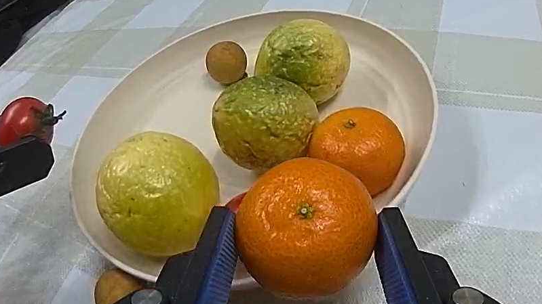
From the camera's angle, does the orange located at 306,220 head right if it's pushed at the small brown fruit located at 114,284?
no
Which way, right or left in the camera's view, would the small brown fruit located at 114,284 move if kicked on the side turned away from the orange located at 306,220?
right
